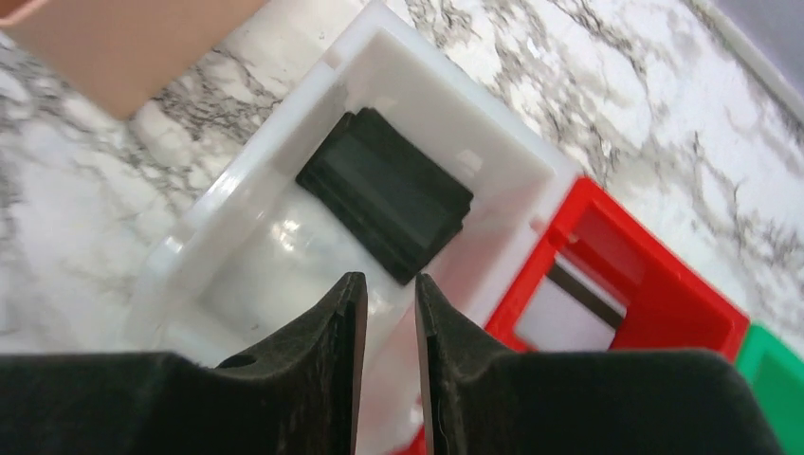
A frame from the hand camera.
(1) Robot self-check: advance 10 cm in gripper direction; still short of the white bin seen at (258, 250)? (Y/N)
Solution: N
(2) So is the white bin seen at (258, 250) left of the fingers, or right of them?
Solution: Left
